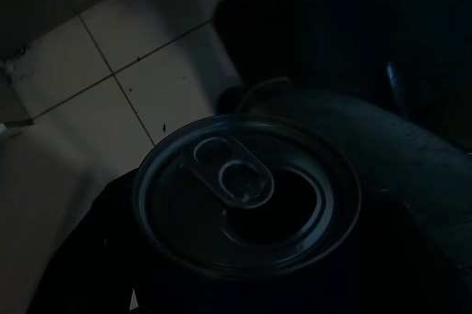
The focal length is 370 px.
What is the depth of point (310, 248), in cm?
7.0
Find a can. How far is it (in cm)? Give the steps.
Position in the image: (244, 200)
Endpoints: (140, 235), (354, 235)
Size in pixels = 354 - 140 = 214 px
True size ≈ 4.2 cm
Depth = focal length × true size / size in pixels = 370 × 4.2 / 214 = 7.3 cm
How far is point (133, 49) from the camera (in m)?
0.541
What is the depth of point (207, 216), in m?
0.074
